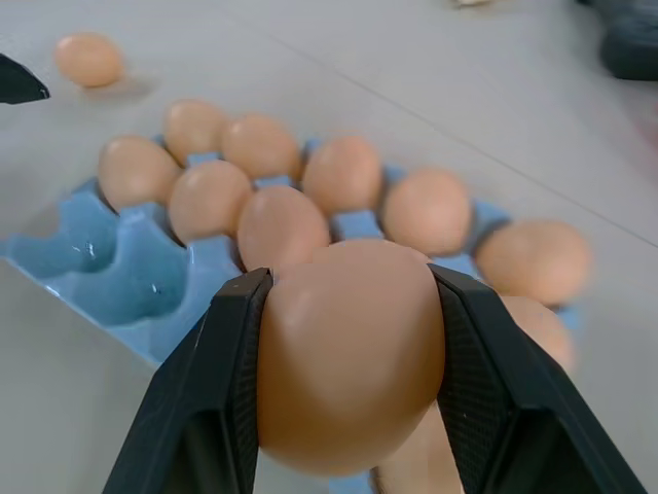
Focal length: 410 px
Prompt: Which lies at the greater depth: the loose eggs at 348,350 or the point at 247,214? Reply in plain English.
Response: the point at 247,214

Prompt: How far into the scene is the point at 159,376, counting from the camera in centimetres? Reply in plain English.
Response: I'd say 6.4 centimeters.

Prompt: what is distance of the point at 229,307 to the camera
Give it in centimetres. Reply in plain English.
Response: I'd estimate 7.4 centimeters.

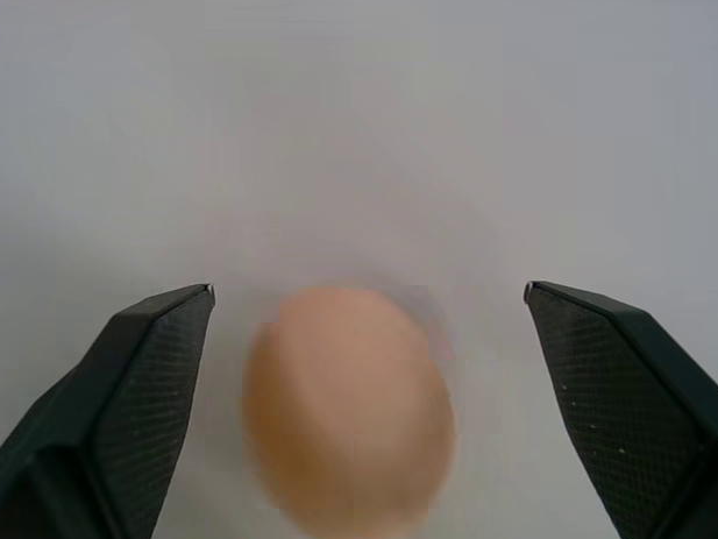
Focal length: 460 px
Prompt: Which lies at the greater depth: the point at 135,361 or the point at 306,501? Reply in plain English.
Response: the point at 306,501

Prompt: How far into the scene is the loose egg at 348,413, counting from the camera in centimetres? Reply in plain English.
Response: I'd say 8.7 centimeters.

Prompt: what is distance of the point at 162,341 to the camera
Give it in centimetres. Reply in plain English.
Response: I'd estimate 7.3 centimeters.

